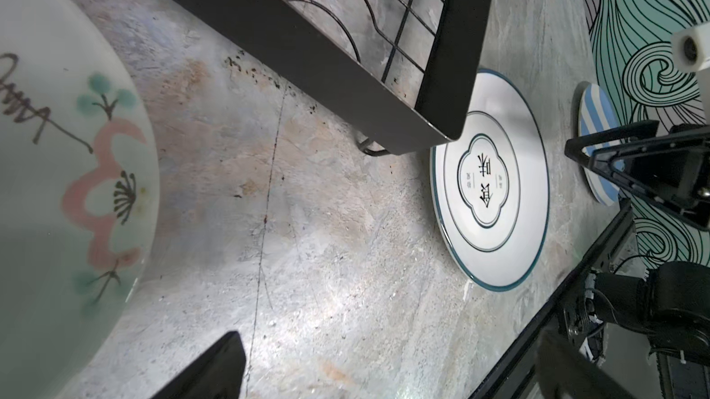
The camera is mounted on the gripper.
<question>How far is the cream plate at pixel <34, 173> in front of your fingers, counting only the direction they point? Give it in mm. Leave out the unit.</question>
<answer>43</answer>
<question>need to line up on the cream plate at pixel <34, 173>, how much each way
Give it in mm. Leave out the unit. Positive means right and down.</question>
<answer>[-135, -35]</answer>
